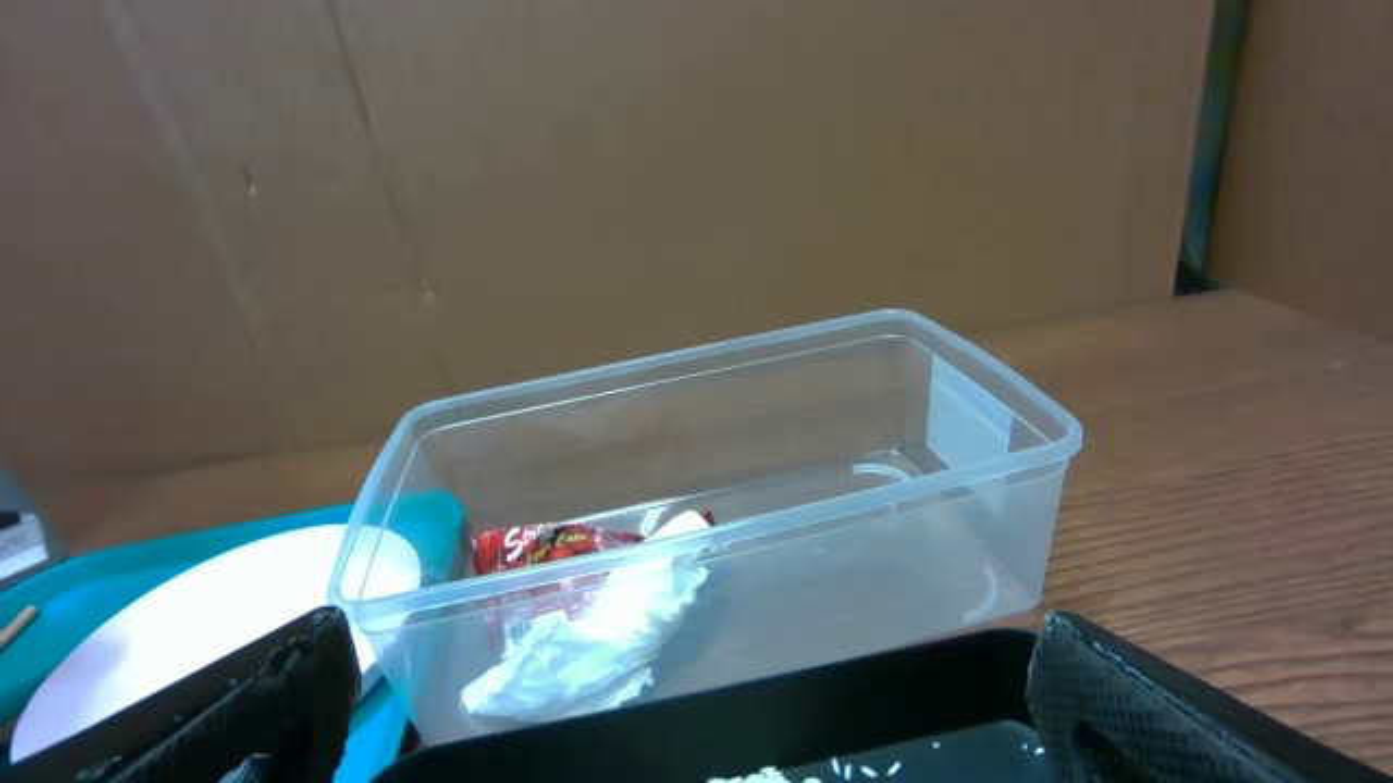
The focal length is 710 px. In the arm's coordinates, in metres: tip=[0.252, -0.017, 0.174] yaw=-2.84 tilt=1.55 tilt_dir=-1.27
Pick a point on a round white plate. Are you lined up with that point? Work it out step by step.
Round white plate: at (257, 586)
Spot straight below the gripper: below the image
Gap right in the image ~ -0.291 m
Gap up in the image ~ 0.255 m
Image right, in the arm's axes = (cos(yaw), sin(yaw)) = (cos(-2.84), sin(-2.84)) = (-0.955, -0.297)
Image up, in the arm's axes = (-sin(yaw), cos(yaw)) = (0.297, -0.955)
Move = gap right * image right + gap up * image up = -0.291 * (-0.955, -0.297) + 0.255 * (0.297, -0.955) = (0.354, -0.157) m
New position = tip + move = (0.252, -0.017) + (0.354, -0.157) = (0.606, -0.174) m
Length of the move = sqrt(0.354**2 + (-0.157)**2) = 0.387 m
Lined up (within 0.02 m)? 0.387 >= 0.02, so no
